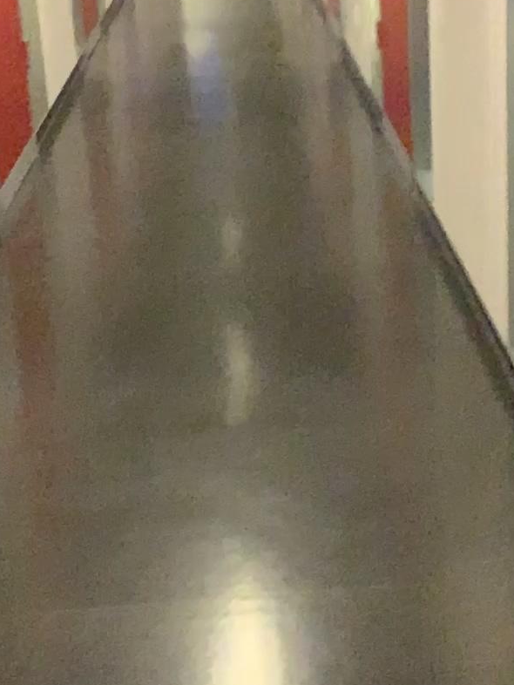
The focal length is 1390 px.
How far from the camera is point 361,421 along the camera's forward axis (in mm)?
3236

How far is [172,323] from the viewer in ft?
12.8

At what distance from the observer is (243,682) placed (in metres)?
2.33

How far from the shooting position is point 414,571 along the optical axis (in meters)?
2.62

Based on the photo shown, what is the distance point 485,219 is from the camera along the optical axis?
3.72 m

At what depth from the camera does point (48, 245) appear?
4708mm

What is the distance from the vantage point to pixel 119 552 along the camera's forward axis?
2.75 meters

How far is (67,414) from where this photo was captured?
338 centimetres
